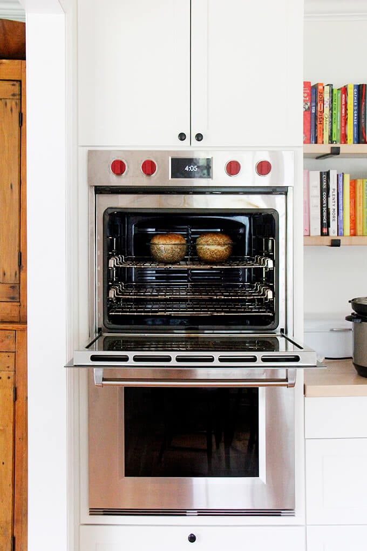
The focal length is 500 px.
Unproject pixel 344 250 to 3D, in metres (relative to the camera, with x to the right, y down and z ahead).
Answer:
(0.72, -0.11, 2.24)

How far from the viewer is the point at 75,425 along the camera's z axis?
1.60 meters

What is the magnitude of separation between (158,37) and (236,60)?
10.2 inches

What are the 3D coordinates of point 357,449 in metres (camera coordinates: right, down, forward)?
(0.55, 0.55, 1.59)

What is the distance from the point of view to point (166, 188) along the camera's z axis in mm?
1621

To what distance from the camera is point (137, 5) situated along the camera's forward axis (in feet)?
5.22

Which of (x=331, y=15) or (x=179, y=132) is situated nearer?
(x=179, y=132)

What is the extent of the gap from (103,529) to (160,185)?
3.66 feet

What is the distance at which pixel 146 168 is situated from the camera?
1604mm

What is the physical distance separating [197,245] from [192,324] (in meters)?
0.26

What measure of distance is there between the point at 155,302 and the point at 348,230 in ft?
2.98

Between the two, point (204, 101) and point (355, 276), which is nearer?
point (204, 101)

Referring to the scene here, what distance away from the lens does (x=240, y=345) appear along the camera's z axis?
1447 mm

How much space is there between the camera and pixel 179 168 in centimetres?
161

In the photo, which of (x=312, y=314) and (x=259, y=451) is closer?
(x=259, y=451)

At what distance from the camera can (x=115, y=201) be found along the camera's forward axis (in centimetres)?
162

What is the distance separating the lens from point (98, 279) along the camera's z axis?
163 cm

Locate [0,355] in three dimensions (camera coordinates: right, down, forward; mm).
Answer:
(-592, 258, 1626)

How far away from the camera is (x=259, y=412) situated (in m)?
1.60

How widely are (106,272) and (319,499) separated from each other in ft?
3.26

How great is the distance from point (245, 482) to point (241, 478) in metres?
0.02
